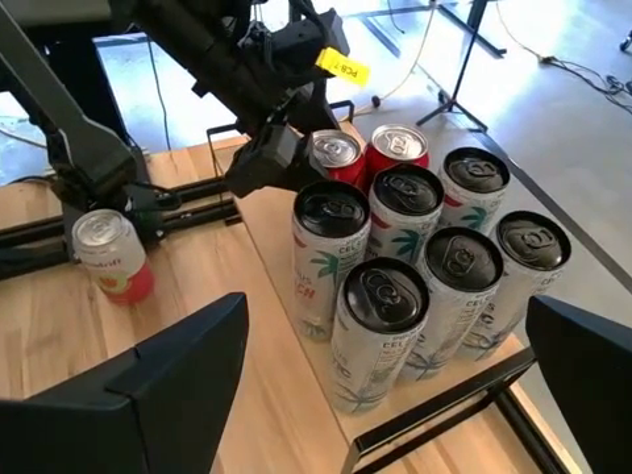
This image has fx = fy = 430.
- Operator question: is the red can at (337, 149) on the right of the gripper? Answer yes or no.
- no
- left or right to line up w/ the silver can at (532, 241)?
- right
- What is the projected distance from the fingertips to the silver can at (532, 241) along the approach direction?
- approximately 187 mm
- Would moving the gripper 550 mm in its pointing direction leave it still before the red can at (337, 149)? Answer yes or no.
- no
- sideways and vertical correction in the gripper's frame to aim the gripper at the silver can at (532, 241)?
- 112 mm right; 54 mm down
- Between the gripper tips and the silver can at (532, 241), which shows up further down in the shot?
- the gripper tips
